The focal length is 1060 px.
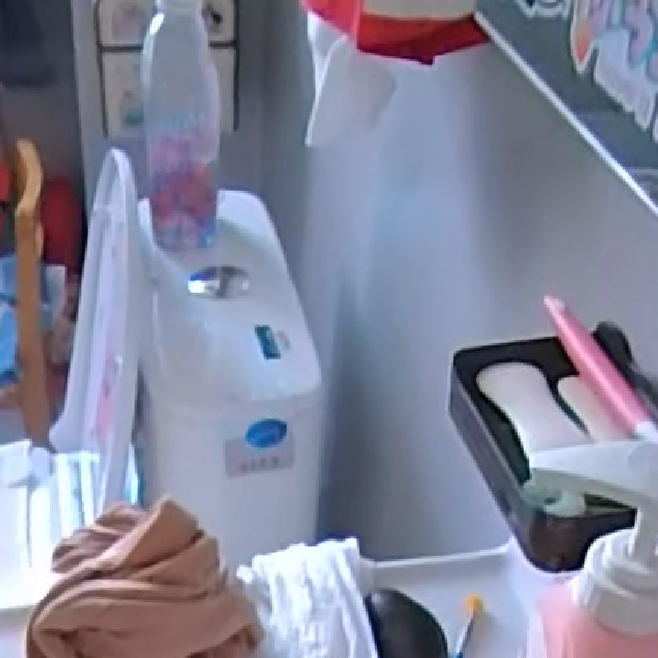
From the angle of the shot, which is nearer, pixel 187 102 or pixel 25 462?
pixel 187 102

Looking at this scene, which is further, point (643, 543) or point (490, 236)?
point (490, 236)

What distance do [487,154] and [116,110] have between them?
62.7 centimetres

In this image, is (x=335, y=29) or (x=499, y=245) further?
(x=499, y=245)

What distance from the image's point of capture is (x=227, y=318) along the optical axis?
0.999 m

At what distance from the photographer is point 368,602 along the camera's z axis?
22.30 inches

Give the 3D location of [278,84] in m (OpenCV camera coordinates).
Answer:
(-0.065, -0.315, 1.381)

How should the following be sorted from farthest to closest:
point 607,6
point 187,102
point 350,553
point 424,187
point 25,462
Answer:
point 25,462 → point 424,187 → point 187,102 → point 350,553 → point 607,6

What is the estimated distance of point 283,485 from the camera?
914mm

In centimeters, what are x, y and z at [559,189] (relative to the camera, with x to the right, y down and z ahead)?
(23.5, -14.2, 110.4)

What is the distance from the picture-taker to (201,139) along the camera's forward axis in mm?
1020

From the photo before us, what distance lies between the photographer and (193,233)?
1.088 m

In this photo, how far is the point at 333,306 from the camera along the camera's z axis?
1.379 metres

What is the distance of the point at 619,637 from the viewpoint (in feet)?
1.277

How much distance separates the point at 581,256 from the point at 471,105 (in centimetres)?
22.3

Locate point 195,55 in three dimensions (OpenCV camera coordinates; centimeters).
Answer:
(-12.1, -24.6, 96.4)

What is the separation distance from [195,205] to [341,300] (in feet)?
1.125

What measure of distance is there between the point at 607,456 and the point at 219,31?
1137mm

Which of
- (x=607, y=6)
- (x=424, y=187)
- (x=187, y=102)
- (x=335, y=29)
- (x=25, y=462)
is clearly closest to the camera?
(x=607, y=6)

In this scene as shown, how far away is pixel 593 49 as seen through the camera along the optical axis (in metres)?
0.297

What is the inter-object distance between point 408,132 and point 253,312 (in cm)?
28.3

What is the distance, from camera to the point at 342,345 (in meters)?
1.398

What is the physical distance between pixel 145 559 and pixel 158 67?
64.7 cm
